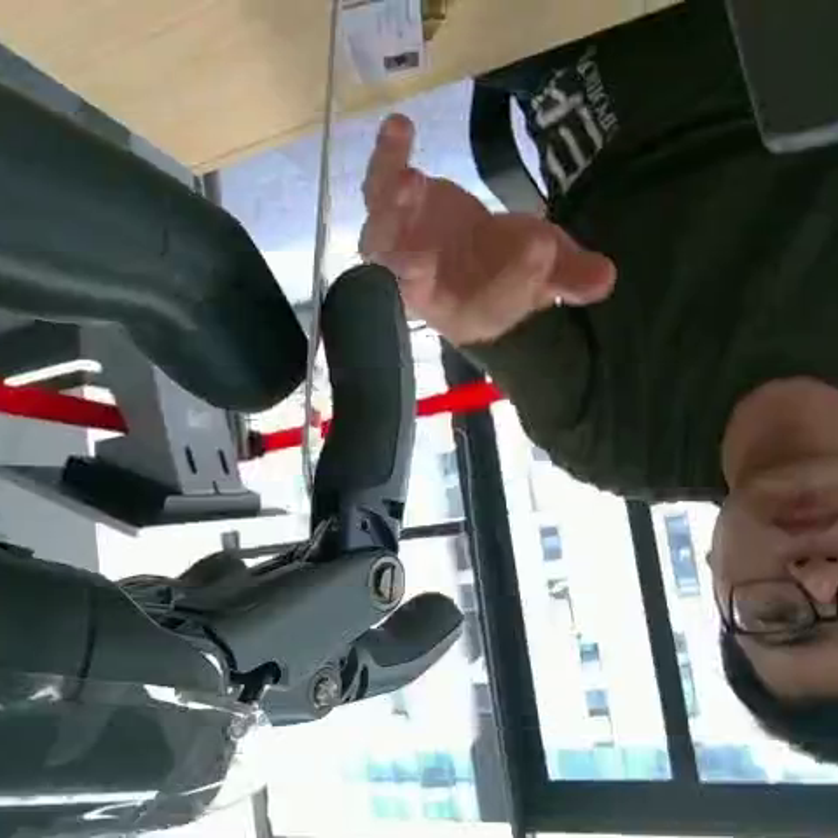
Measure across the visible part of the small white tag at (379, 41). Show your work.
Physical span ~ 5.9 cm
Edge pixels: (341, 41), (425, 41)
Span in pixels = 425 - 341 = 84 px
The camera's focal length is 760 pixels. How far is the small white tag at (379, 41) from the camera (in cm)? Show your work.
Distance = focal length * physical span / span in pixels = 760 * 5.9 / 84 = 53.4 cm
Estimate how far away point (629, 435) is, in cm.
71.0
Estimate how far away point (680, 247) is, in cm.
69.5
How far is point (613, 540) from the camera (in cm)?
284.7
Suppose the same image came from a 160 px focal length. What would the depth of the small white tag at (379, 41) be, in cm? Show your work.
Distance = focal length * physical span / span in pixels = 160 * 5.9 / 84 = 11.2 cm
